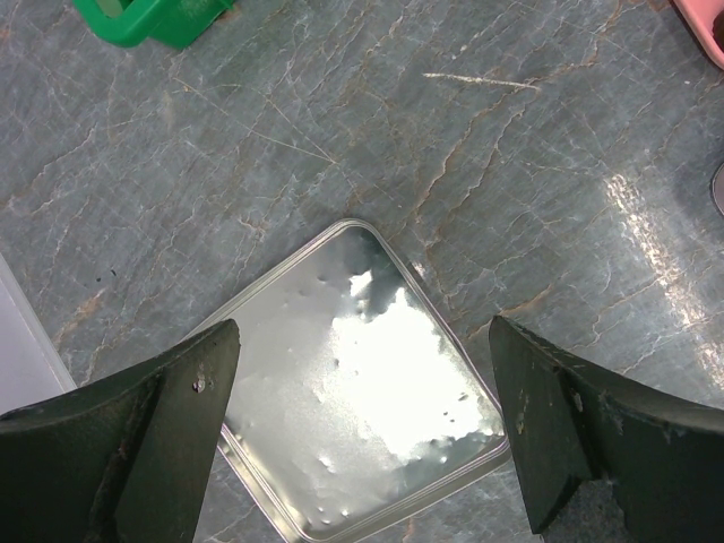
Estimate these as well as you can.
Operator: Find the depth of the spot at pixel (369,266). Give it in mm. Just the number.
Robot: 287
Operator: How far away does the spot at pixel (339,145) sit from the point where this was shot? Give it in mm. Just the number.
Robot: 282
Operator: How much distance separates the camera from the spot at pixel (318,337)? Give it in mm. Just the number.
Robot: 301
